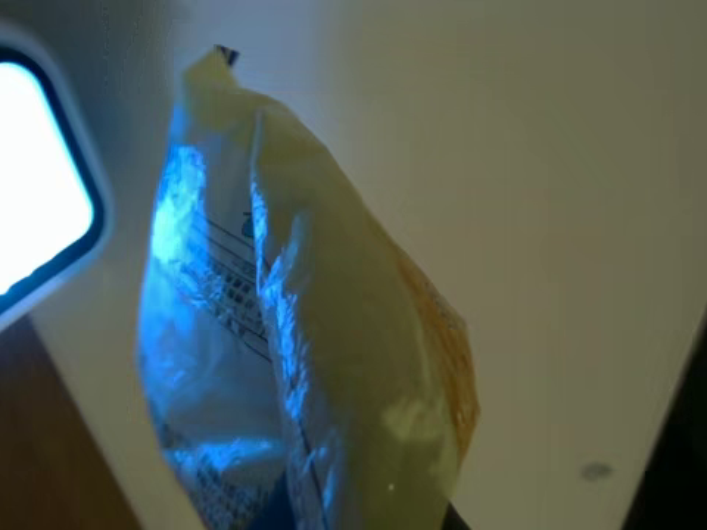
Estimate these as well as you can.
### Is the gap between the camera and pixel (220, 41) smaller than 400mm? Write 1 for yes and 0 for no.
1

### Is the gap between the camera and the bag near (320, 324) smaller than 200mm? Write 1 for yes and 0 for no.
1

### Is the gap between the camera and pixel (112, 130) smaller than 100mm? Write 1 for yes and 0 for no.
0

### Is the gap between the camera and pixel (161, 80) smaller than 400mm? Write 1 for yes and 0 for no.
1

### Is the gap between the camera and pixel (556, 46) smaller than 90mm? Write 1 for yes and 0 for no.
0

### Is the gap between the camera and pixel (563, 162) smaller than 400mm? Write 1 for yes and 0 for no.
1

